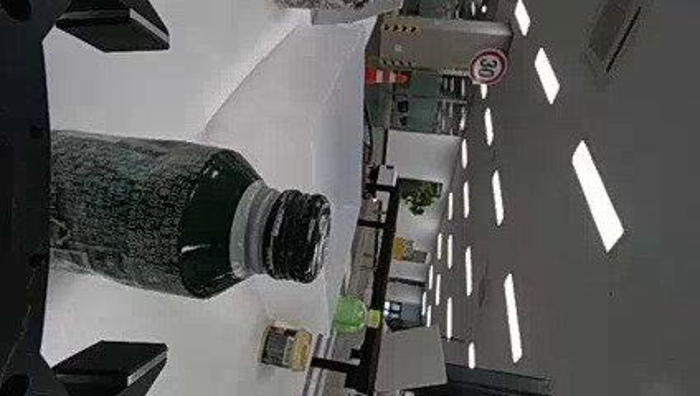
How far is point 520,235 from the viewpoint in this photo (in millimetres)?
5108

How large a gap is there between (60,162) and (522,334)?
5298 millimetres

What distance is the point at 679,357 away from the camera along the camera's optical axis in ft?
7.177

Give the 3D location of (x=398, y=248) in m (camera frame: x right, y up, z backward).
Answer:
(0.245, -0.263, -1.818)

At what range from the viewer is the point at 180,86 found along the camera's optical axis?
0.259 meters

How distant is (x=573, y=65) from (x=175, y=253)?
5.104 meters

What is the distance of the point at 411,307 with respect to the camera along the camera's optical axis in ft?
30.803

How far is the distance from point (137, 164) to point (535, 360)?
194.07 inches

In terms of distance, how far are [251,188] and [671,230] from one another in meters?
3.096

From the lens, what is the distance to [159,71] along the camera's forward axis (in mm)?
235

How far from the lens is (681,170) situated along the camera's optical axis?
2.319 meters

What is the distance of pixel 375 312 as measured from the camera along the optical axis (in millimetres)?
648

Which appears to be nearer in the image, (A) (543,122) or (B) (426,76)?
(A) (543,122)

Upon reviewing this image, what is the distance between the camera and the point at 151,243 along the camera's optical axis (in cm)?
13.7

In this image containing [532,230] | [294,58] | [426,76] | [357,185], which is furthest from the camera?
[426,76]

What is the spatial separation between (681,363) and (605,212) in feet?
4.347

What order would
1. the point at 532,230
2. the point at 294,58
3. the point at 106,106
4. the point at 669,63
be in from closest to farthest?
the point at 106,106 < the point at 294,58 < the point at 669,63 < the point at 532,230

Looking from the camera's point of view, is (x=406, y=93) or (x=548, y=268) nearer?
(x=548, y=268)

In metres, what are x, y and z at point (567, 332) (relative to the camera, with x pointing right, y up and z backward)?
(2.153, -1.353, -3.519)

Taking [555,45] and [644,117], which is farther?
[555,45]

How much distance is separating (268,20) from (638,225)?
3.255 m

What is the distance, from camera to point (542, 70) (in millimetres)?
5210

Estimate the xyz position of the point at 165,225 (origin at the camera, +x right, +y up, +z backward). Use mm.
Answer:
(-70, -11, -135)
